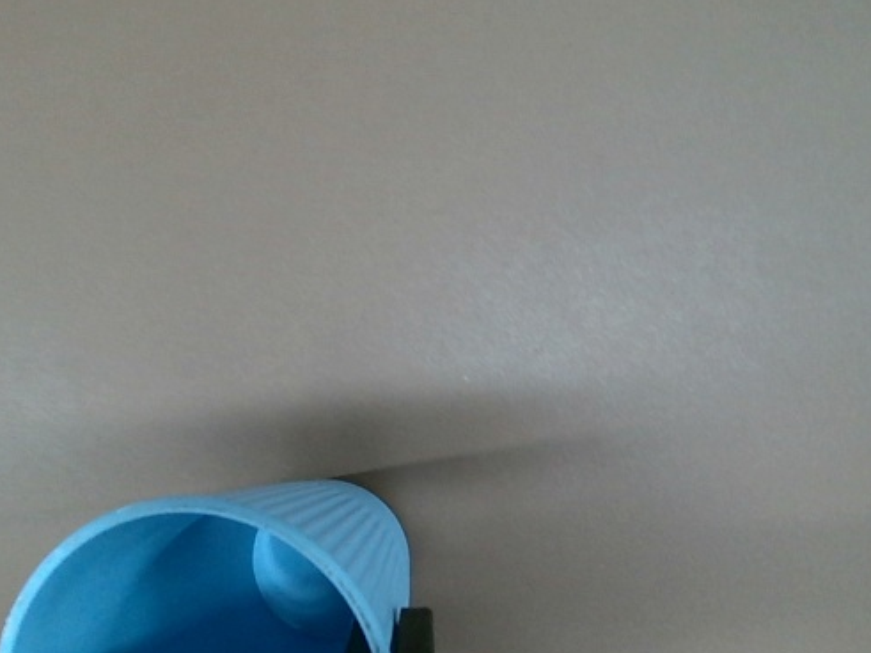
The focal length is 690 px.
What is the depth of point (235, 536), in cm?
23.0
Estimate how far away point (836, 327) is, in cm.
23.3
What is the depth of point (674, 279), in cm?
23.6
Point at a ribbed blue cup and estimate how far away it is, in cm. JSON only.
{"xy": [181, 602], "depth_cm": 19.7}
